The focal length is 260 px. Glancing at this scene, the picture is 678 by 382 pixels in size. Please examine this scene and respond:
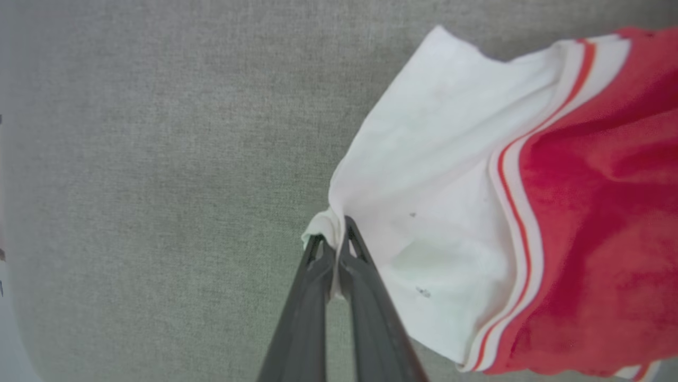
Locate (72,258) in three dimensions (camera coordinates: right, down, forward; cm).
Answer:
(-18.9, 5.2, 17.8)

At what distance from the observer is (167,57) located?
0.168 metres

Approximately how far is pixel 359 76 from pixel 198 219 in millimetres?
128

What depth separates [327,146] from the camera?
0.146 metres

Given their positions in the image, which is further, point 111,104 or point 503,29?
point 111,104

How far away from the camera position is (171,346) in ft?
0.549

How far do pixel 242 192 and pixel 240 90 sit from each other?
6.2cm

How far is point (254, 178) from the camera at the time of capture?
0.502 ft

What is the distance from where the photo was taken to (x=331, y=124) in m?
0.146

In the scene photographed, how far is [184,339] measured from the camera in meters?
0.165

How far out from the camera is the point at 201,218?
6.26 inches

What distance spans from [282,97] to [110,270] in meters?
0.167

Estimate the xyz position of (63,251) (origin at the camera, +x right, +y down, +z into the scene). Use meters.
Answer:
(-0.197, 0.047, 0.179)

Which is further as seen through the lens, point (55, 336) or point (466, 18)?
point (55, 336)

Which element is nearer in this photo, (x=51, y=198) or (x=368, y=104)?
(x=368, y=104)

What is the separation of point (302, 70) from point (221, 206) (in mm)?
94

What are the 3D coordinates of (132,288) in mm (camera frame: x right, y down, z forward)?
(-137, 70, 171)

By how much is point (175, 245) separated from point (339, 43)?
0.158 meters

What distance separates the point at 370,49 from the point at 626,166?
0.131 metres

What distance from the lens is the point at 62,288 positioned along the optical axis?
7.12 inches

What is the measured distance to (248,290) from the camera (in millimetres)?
154
